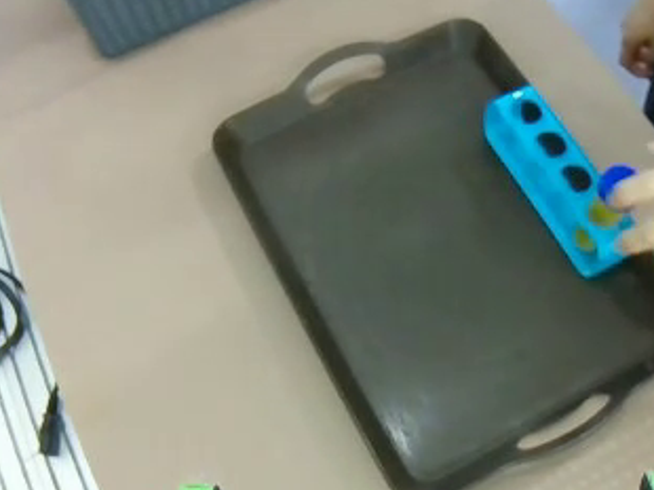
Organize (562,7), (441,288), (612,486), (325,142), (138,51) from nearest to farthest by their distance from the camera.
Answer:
1. (612,486)
2. (441,288)
3. (325,142)
4. (138,51)
5. (562,7)

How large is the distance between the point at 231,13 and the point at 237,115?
16.2cm

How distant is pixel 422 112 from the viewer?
713mm

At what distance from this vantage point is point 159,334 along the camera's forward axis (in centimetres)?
65.2

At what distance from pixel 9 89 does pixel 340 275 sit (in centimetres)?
44.3

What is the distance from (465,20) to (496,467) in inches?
16.85

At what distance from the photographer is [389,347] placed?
61.7cm

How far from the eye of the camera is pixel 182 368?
0.64 m

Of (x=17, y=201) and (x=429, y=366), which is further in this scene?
(x=17, y=201)

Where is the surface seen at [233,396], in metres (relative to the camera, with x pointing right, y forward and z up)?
(-0.079, 0.621, -0.123)

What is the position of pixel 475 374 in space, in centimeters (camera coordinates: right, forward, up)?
(11.8, 59.9, -10.4)

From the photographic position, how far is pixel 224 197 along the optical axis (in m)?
0.70

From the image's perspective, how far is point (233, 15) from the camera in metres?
0.80

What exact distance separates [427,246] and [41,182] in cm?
38.9

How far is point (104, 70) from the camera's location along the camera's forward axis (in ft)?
2.59

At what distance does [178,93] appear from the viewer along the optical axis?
76.1 cm

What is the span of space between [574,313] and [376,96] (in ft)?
0.92

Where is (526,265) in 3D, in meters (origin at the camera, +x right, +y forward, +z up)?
(0.168, 0.635, -0.017)

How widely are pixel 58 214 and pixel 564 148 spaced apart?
1.554ft

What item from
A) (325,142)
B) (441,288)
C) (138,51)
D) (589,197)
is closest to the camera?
(589,197)

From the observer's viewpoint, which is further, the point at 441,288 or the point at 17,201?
the point at 17,201

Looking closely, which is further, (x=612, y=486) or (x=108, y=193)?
(x=108, y=193)

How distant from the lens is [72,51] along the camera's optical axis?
80.9 cm
